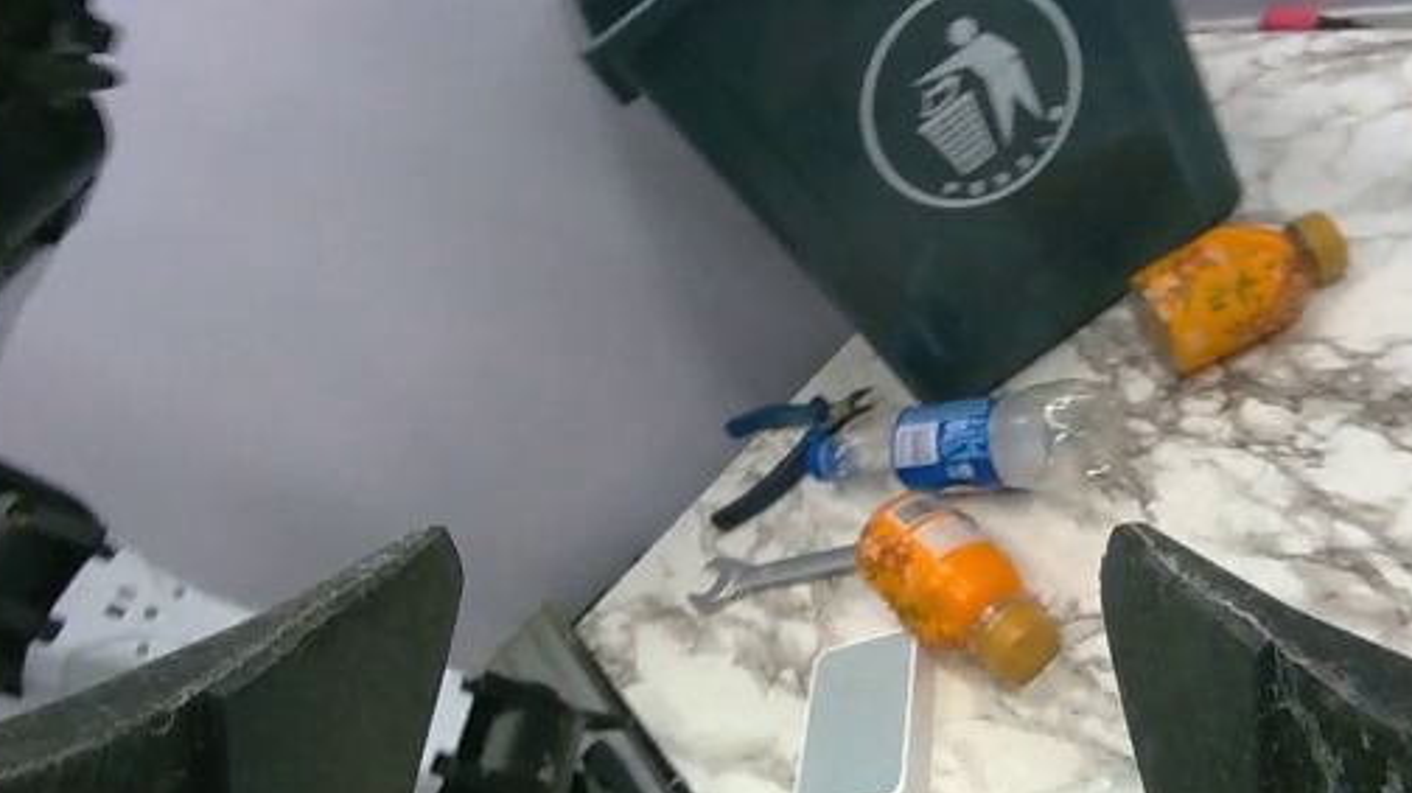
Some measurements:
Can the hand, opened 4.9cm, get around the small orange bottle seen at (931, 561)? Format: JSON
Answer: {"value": false}
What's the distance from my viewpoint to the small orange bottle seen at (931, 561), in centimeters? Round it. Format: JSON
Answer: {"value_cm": 58}
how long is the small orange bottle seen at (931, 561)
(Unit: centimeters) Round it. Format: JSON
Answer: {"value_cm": 12}
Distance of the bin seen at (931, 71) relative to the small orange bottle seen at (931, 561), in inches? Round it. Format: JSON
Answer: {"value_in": 11}
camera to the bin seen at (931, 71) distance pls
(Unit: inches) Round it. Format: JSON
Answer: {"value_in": 24}
